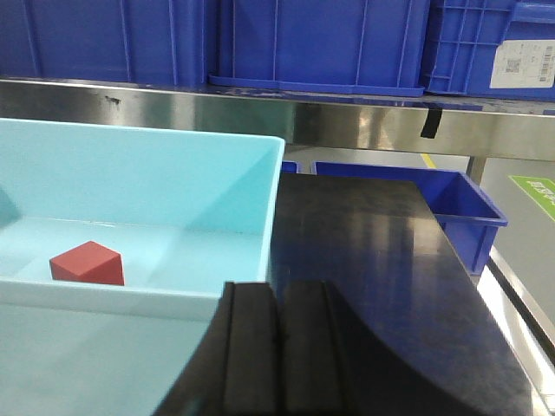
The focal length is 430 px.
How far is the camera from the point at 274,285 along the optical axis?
35.6 cm

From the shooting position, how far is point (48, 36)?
1.982ft

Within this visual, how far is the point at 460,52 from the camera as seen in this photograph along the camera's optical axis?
2.216ft

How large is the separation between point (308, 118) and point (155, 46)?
0.243m

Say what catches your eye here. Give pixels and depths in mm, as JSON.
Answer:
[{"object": "red cube", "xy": [88, 264], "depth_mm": 298}, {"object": "pale turquoise tub", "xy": [147, 300], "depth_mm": 185}]

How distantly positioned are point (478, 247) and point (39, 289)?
94.1cm

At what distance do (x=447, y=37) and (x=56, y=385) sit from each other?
2.226 feet

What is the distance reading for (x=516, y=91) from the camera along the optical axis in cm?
69.1

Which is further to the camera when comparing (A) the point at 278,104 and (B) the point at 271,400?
(A) the point at 278,104

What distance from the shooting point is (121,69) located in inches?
24.23

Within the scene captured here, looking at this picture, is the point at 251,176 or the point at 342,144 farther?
the point at 342,144

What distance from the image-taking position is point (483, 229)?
883 millimetres

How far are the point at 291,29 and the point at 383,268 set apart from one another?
1.408 ft

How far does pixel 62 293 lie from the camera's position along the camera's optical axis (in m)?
0.186

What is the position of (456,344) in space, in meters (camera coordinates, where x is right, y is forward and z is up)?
(0.127, 0.310, -0.109)

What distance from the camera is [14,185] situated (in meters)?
0.416

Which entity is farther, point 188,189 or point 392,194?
point 392,194

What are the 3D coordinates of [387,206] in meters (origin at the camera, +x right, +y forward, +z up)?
(0.129, 0.511, -0.017)
